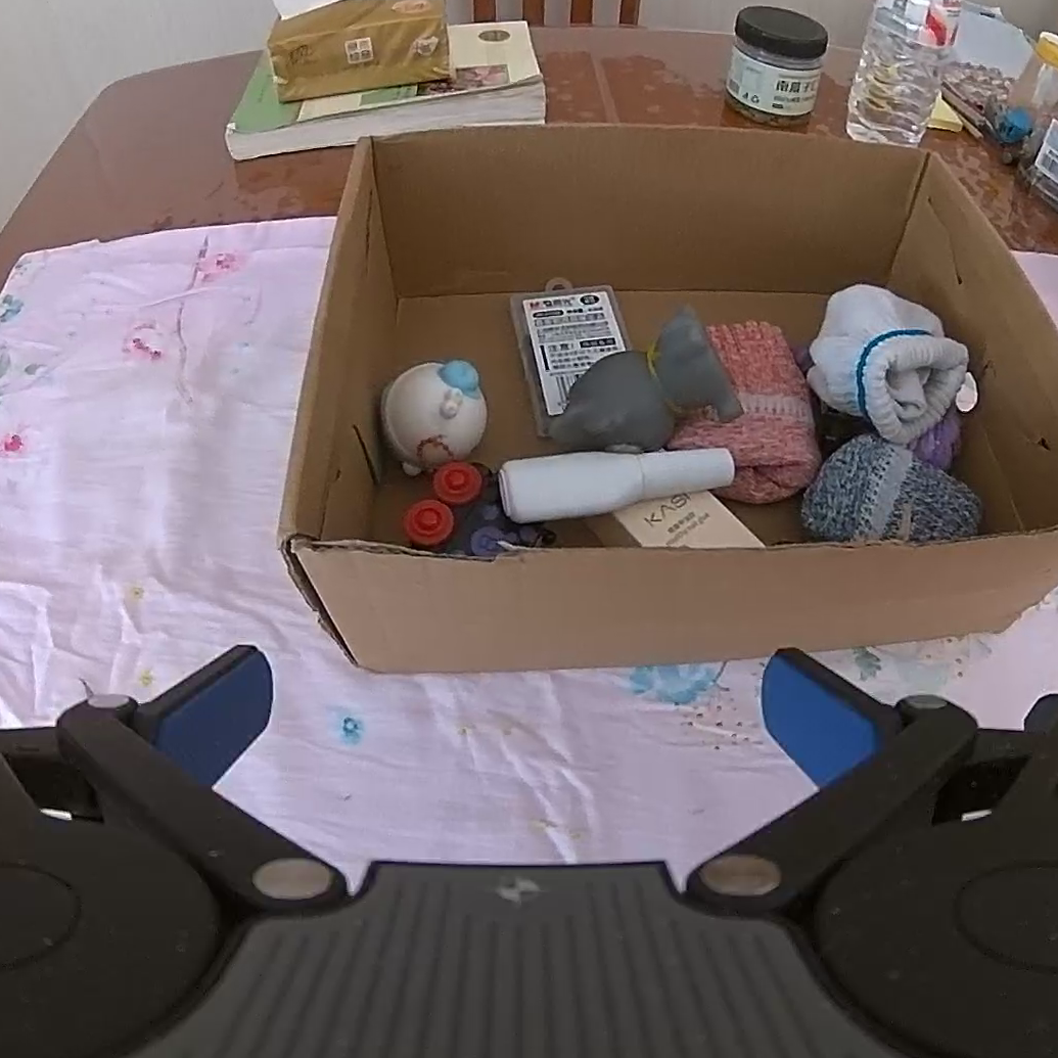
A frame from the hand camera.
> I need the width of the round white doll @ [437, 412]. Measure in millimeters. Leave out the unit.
46
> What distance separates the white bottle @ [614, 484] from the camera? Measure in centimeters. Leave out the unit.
29.2
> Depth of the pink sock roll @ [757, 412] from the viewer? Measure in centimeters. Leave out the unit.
32.0
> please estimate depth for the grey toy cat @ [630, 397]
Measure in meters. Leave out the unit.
0.302
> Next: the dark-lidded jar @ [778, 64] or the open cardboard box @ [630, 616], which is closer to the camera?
open cardboard box
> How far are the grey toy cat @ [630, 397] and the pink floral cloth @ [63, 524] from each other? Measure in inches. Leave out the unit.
10.9
